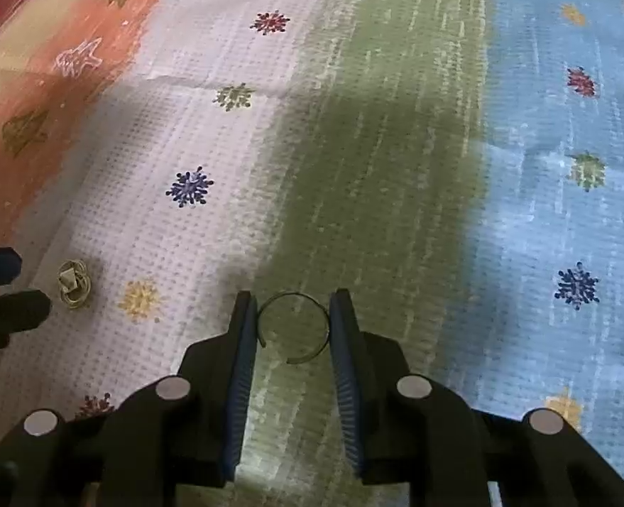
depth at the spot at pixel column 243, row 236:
19.4 centimetres
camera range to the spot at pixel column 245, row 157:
20.9 centimetres
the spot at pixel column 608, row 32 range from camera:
21.4 centimetres
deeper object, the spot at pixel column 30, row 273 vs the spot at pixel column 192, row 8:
The spot at pixel column 192, row 8
